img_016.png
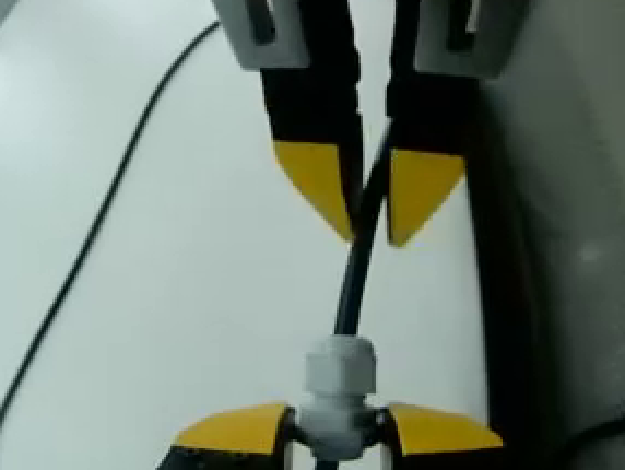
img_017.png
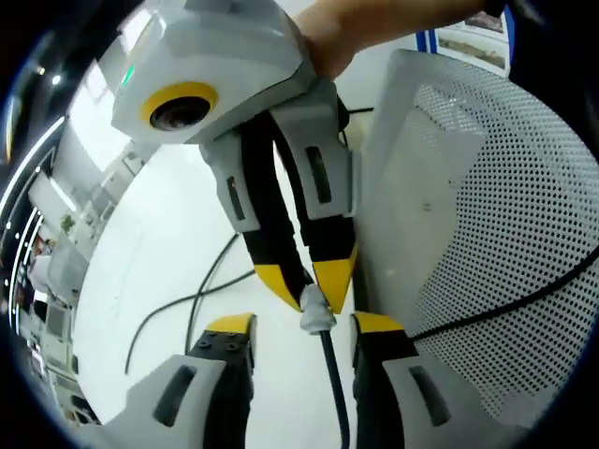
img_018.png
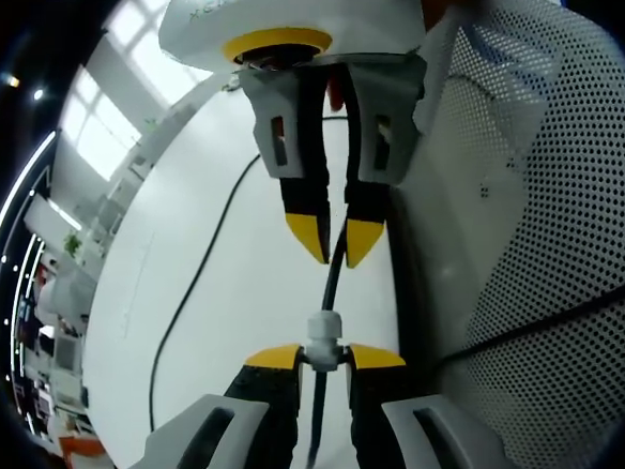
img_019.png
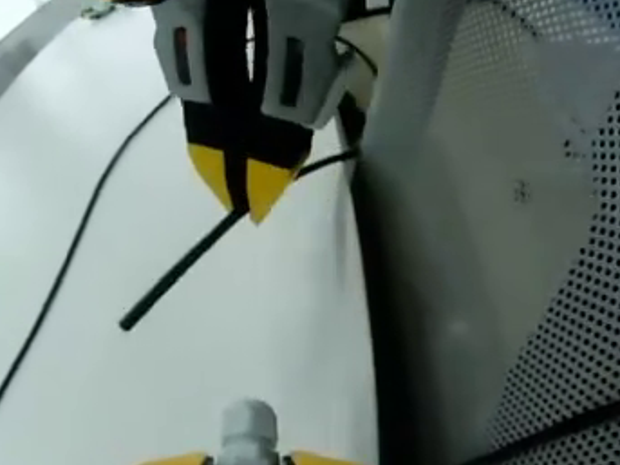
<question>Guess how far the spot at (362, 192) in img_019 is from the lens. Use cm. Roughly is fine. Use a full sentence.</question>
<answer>The depth of the spot at (362, 192) in img_019 is 28 cm.</answer>
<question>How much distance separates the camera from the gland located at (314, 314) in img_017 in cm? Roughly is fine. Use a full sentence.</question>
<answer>The z-distance from the camera to the gland located at (314, 314) in img_017 is 10 cm.</answer>
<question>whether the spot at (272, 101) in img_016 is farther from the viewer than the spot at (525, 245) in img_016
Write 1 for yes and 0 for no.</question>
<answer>0</answer>
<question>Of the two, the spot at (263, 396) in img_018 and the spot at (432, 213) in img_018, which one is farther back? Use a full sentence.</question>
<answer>Of the spot at (263, 396) in img_018 and the spot at (432, 213) in img_018, the camera is farther from the spot at (432, 213) in img_018.</answer>
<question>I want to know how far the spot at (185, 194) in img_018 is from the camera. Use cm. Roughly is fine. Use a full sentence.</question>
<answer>The spot at (185, 194) in img_018 sits 54 cm from the camera.</answer>
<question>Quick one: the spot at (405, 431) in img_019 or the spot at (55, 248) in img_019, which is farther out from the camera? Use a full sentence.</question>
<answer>Given the spot at (55, 248) in img_019 and the spot at (405, 431) in img_019, the farther one from the lens is the spot at (55, 248) in img_019.</answer>
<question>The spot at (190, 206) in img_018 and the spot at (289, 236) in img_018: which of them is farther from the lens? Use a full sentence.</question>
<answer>When the spot at (190, 206) in img_018 and the spot at (289, 236) in img_018 are compared by camera distance, the farther is the spot at (190, 206) in img_018.</answer>
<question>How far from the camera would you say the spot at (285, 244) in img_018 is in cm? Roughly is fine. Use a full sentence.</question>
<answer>The distance from the camera to the spot at (285, 244) in img_018 is 28 cm.</answer>
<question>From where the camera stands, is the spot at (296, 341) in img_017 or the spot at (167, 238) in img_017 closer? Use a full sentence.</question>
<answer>The nearer to the camera, of the spot at (296, 341) in img_017 and the spot at (167, 238) in img_017, is the spot at (296, 341) in img_017.</answer>
